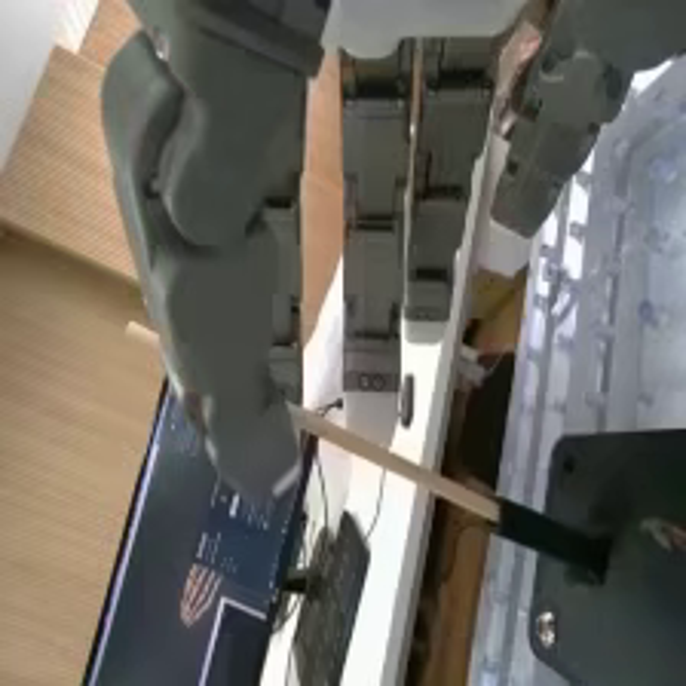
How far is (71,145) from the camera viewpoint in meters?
2.296

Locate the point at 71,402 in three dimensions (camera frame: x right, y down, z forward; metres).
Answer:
(-1.517, 0.255, 2.293)

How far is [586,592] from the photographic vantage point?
152 mm

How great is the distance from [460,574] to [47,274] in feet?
8.053

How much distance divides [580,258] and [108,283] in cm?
266.7

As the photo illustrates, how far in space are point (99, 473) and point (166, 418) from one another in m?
1.796

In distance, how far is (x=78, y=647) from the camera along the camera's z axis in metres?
2.140

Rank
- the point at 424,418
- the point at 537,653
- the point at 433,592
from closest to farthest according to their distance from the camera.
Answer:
the point at 537,653 → the point at 424,418 → the point at 433,592

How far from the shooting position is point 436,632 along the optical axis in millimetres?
1782

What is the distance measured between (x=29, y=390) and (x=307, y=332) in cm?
152.6

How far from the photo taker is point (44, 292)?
2320 mm

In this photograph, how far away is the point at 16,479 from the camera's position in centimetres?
218.1

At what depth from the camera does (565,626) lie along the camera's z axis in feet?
0.518

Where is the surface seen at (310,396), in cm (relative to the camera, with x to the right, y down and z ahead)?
(-8.0, 9.1, 92.5)

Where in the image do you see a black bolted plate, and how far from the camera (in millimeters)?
[620,497], 148 millimeters

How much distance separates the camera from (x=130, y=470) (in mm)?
2314

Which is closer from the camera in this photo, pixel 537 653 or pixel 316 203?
pixel 537 653

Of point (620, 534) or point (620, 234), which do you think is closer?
point (620, 534)
